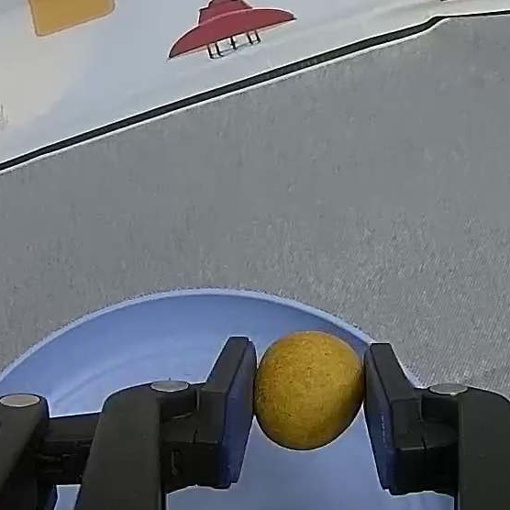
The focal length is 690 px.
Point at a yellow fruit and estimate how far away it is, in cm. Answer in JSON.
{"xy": [309, 390], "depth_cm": 12.4}
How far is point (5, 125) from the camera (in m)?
0.395
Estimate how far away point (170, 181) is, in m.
0.342
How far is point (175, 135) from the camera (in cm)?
36.4
